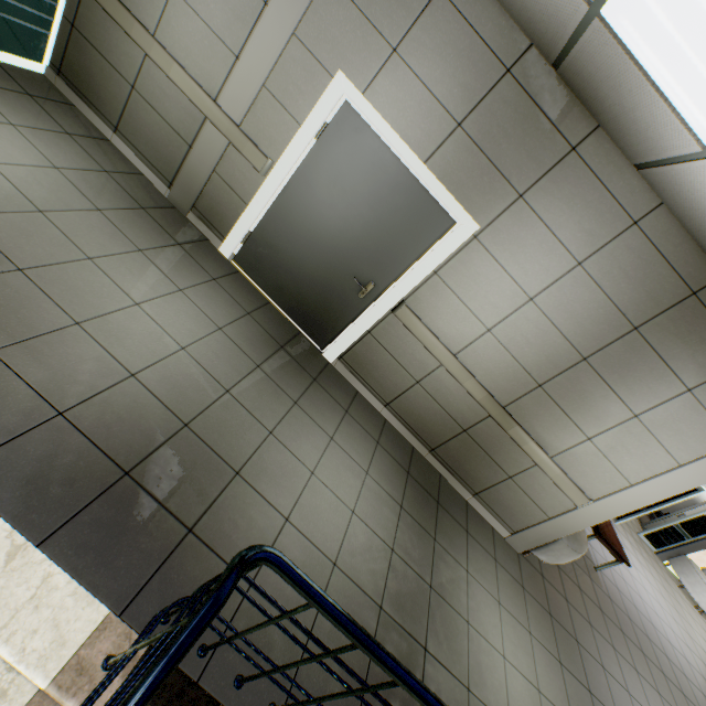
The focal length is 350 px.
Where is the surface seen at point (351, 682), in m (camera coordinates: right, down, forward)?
(-0.01, 2.06, 2.21)

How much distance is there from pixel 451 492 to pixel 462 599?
121 cm

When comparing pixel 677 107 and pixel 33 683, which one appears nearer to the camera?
pixel 33 683

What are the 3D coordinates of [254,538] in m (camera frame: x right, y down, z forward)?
(-0.65, 1.23, 2.34)

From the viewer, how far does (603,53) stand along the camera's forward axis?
81.2 inches

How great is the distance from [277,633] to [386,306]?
9.50 ft

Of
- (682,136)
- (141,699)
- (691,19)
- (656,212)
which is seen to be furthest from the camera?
(656,212)

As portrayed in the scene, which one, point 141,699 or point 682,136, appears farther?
point 682,136

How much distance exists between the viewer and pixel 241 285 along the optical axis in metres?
4.00

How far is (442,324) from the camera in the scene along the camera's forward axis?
3760mm

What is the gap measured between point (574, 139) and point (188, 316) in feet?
11.7

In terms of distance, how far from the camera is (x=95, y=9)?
3.50m

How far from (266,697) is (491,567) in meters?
3.00

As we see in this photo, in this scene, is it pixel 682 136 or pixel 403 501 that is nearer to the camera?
pixel 682 136

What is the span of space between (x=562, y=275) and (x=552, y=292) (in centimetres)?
18

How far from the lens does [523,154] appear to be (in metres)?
3.00

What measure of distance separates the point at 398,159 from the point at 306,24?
1.37 metres

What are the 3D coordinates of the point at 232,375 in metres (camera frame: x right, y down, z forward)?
(-1.06, 0.20, 3.08)

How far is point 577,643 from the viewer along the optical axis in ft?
14.0

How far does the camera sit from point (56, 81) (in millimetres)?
3875

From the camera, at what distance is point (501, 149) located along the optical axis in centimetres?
303

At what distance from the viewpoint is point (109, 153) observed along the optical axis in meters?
3.82

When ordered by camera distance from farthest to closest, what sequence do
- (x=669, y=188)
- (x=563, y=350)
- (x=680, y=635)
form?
(x=680, y=635) > (x=563, y=350) > (x=669, y=188)
